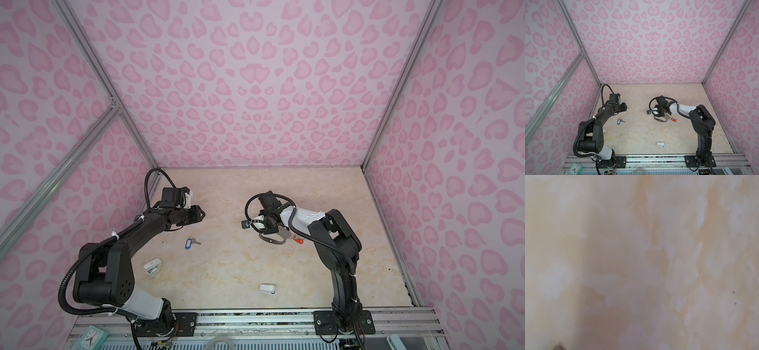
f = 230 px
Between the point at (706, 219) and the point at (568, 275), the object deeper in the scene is the point at (706, 219).
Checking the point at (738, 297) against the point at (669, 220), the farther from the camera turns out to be the point at (738, 297).
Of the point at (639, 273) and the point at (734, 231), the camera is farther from the point at (734, 231).
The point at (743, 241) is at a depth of 6.9 inches.
